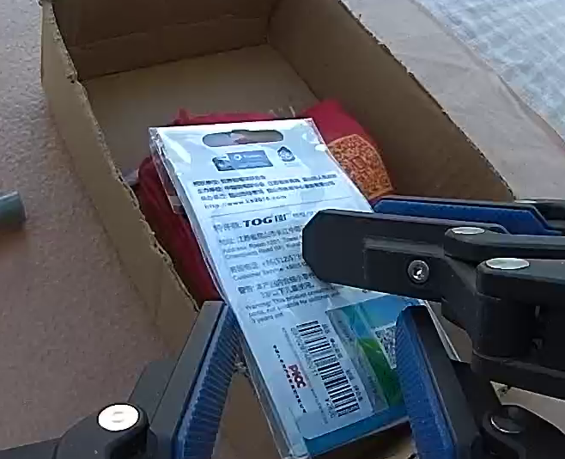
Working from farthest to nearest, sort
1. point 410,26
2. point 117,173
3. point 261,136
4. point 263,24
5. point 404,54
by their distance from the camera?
point 410,26, point 404,54, point 263,24, point 117,173, point 261,136

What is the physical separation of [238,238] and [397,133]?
18.5 centimetres

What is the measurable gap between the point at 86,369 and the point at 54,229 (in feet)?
0.227

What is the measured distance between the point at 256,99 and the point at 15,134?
145 mm

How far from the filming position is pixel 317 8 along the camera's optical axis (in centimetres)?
31.1

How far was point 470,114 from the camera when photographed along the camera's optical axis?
0.396 m

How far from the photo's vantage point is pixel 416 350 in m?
0.104

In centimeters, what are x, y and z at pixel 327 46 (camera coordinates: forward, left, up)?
(31.5, -2.7, 11.3)

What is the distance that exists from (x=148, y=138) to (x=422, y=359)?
21.4 cm

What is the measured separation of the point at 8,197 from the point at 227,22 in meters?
0.177

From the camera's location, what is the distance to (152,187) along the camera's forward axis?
234 mm

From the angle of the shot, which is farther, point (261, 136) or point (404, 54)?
point (404, 54)

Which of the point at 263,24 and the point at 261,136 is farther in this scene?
the point at 263,24

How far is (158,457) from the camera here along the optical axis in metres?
0.077

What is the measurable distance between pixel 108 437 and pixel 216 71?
0.908ft

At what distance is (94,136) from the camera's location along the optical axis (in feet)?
0.646

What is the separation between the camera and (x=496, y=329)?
0.236 ft

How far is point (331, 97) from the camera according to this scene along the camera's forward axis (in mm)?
324

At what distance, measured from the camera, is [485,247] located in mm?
90

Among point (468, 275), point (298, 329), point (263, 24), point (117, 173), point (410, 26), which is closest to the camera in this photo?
point (468, 275)

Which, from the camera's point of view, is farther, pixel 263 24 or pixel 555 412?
pixel 263 24

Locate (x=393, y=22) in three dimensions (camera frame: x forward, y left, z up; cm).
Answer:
(43.5, -9.8, 18.2)

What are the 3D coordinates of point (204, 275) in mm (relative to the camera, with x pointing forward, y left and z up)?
(223, 33, -20)
